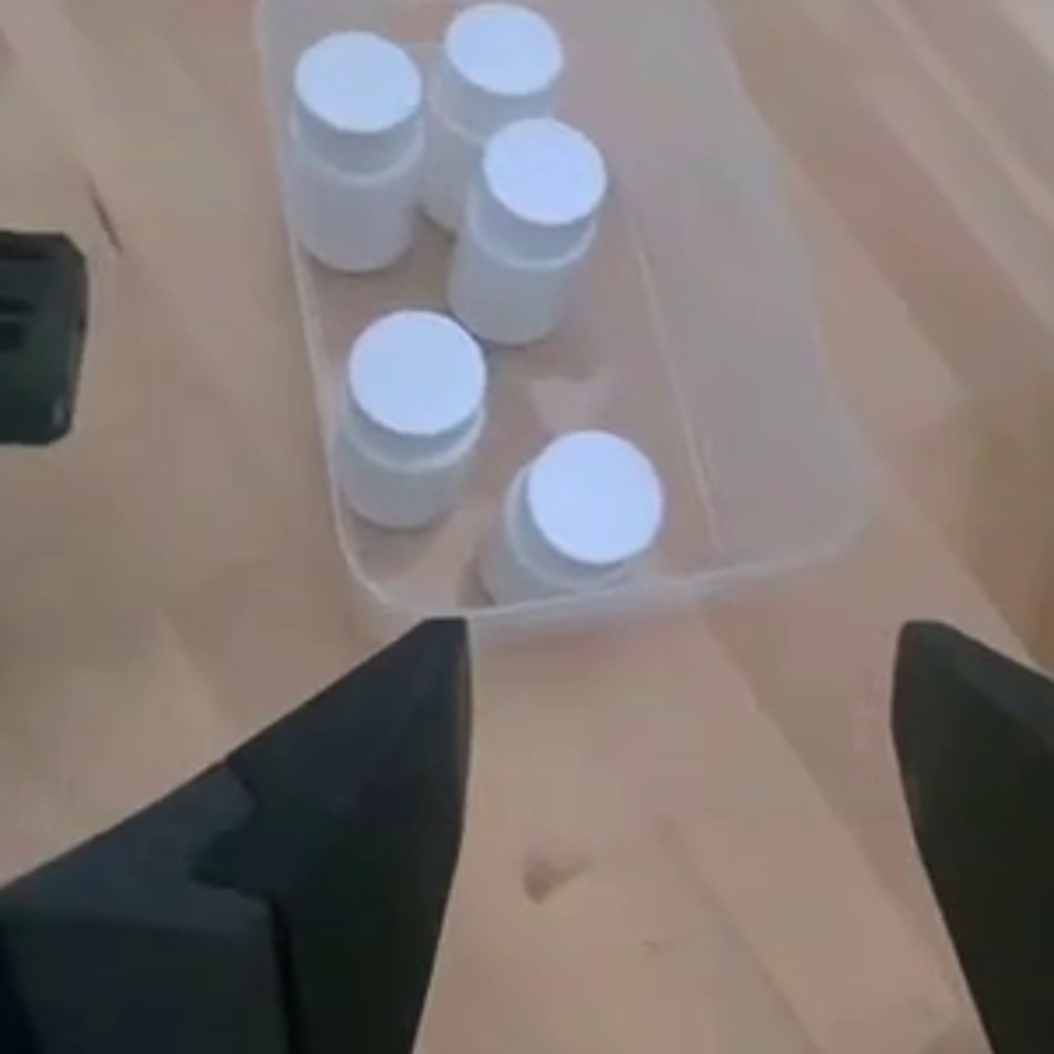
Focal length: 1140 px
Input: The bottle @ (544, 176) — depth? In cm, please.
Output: 32.8 cm
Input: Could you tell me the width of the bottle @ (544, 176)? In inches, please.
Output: 1.5 in
